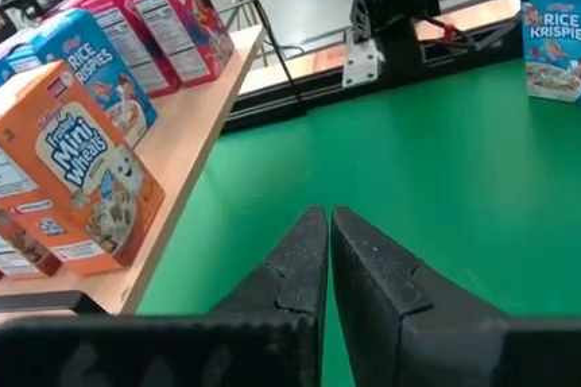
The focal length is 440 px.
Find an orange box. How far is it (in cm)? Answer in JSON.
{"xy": [37, 146], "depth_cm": 23.9}
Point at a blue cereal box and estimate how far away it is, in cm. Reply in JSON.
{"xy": [573, 18], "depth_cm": 39.0}
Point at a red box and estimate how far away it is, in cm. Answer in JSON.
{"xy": [127, 31], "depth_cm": 43.8}
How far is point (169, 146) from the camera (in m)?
0.395
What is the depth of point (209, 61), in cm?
45.9
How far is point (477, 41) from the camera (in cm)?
58.0
